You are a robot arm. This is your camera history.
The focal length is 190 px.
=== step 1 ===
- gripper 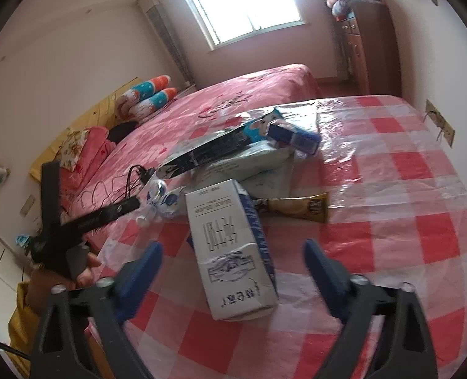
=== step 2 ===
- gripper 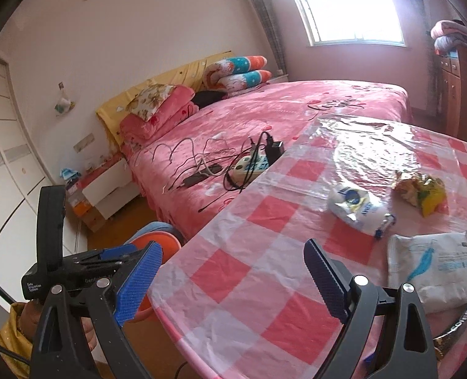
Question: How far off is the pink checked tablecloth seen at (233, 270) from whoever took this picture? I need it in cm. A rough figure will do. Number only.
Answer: 20

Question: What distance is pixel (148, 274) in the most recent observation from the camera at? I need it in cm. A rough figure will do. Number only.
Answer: 9

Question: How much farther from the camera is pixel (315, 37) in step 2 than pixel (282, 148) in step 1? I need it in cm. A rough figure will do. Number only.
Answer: 168

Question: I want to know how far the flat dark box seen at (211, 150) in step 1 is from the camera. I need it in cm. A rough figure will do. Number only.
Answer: 26

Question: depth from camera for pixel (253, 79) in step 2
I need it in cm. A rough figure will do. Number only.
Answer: 187

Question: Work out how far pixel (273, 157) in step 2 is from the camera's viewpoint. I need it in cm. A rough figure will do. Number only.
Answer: 44

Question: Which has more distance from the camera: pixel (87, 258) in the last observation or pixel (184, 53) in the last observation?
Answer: pixel (184, 53) in the last observation

